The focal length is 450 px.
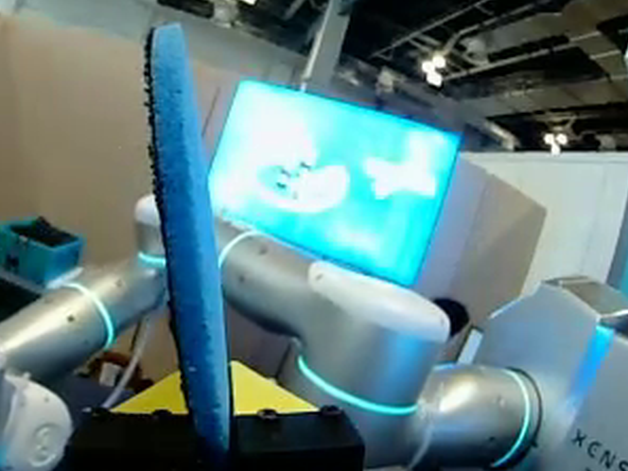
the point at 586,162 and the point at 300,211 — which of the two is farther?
the point at 586,162

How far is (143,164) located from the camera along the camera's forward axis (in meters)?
2.23

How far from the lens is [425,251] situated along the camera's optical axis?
1.80 meters

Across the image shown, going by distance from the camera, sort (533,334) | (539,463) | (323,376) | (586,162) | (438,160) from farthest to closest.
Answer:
(586,162) → (438,160) → (533,334) → (539,463) → (323,376)

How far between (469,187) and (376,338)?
7.488 feet

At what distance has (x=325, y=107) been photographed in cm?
189.0

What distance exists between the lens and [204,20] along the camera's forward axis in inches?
265.22

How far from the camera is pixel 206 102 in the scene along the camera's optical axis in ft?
7.32

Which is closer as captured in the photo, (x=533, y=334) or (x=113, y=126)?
(x=533, y=334)

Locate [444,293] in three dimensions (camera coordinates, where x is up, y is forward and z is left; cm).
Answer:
(-34.0, 250.6, -75.9)

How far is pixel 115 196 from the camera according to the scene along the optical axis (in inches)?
87.58

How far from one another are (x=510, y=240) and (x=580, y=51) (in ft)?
13.94

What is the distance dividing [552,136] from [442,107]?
2.08 metres

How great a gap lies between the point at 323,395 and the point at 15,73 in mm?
2634

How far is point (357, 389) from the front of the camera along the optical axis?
0.36m

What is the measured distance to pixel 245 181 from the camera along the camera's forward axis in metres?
2.02

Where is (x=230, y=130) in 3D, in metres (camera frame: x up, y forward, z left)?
(0.490, 2.029, 0.385)

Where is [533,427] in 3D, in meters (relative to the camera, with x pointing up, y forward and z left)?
(-0.224, 0.447, -0.266)

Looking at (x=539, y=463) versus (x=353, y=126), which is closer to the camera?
(x=539, y=463)

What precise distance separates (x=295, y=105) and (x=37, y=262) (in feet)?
4.22

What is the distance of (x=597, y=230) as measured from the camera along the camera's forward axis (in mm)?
2486

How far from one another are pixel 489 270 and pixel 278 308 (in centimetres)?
250.8

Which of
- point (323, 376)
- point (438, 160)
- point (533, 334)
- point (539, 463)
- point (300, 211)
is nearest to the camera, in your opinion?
point (323, 376)
